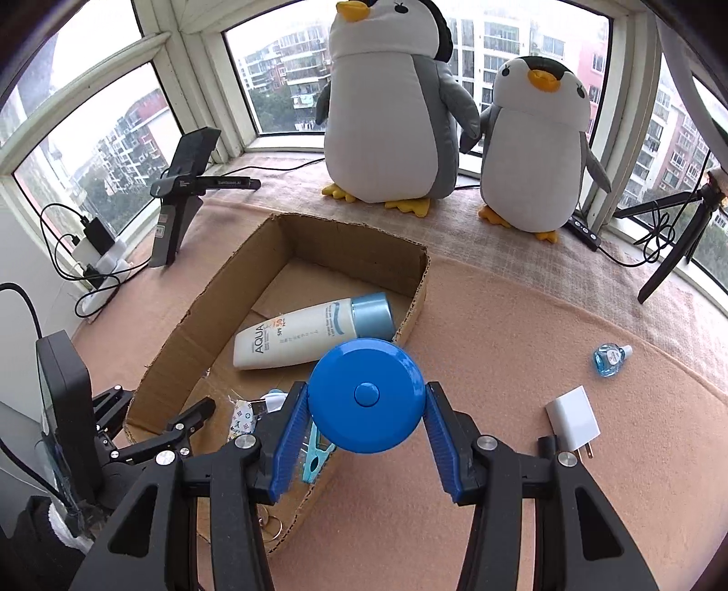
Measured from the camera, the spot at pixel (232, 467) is 2.5 in away.
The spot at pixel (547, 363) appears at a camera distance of 8.2 in.
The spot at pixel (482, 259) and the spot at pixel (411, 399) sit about 8.8 in from each other.
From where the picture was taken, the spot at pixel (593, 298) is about 9.2 in away.
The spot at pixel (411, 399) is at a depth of 4.1 in.
